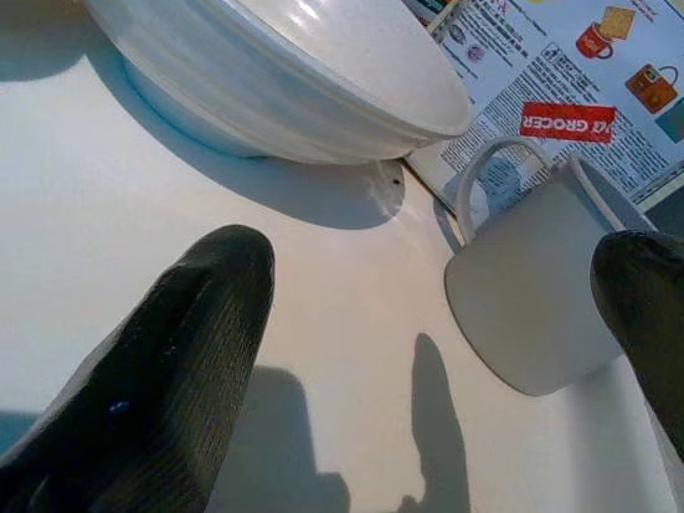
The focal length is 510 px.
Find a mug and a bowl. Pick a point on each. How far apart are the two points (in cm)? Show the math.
Mug: pixel (517, 283), depth: about 20.2 cm
Bowl: pixel (255, 31), depth: about 10.9 cm
Offset across the image: about 10.5 cm
Depth offset = 20.2 - 10.9 = 9.3 cm
Straight-line distance = sqrt(offset across the image^2 + depth offset^2) = sqrt(10.5^2 + 9.3^2) = 14.0 cm
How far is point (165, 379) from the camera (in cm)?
5.8
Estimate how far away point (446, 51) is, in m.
0.26
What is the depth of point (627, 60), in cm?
22.9
